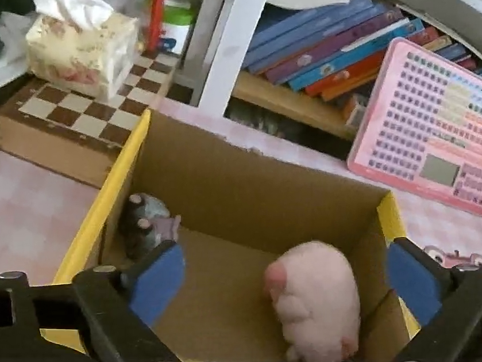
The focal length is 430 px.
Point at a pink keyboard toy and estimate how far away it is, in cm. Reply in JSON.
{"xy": [444, 136], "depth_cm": 66.6}
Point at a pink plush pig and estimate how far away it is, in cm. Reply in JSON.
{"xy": [309, 284], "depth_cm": 32.4}
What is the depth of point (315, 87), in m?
0.704
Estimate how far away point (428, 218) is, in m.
0.627
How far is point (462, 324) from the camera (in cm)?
7.1
